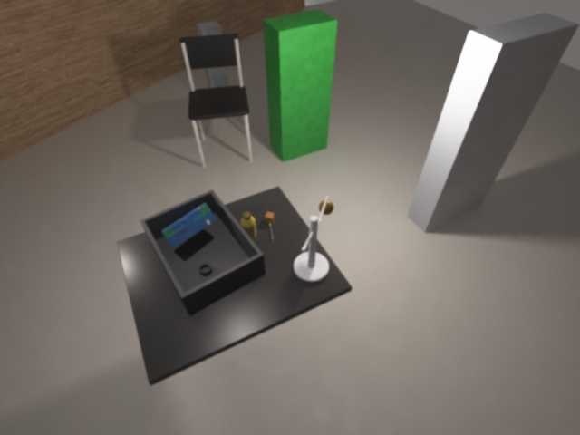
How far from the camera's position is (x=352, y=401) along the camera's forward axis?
1.683m

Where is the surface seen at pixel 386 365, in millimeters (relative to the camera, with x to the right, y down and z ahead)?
(485, 745, 1796)

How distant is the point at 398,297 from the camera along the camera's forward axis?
2.059 metres

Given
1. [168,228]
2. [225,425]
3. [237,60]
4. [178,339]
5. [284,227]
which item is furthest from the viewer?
[237,60]

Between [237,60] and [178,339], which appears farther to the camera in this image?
[237,60]

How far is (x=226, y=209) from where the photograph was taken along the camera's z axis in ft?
4.513

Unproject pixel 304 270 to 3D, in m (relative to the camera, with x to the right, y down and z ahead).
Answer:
(0.052, 0.195, 1.311)

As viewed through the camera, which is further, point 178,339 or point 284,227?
point 284,227

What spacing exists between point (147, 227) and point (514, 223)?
2347mm

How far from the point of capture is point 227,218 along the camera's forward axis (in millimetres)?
1399

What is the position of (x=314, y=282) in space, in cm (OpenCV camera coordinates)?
(8.7, 23.4, 128.8)

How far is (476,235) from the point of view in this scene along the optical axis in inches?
93.45

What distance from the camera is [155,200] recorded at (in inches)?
103.20

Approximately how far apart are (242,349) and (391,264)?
40.59 inches

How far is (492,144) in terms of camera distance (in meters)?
2.023

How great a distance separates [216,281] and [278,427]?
0.886 meters

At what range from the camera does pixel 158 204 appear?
2595mm

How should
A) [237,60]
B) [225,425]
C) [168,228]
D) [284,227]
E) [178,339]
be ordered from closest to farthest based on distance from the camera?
1. [178,339]
2. [168,228]
3. [284,227]
4. [225,425]
5. [237,60]

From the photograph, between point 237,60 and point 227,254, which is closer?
point 227,254

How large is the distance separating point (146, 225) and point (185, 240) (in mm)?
165

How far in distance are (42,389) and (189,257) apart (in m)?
1.127

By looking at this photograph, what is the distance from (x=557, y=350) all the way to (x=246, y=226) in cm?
174.4

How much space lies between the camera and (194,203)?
1426 millimetres
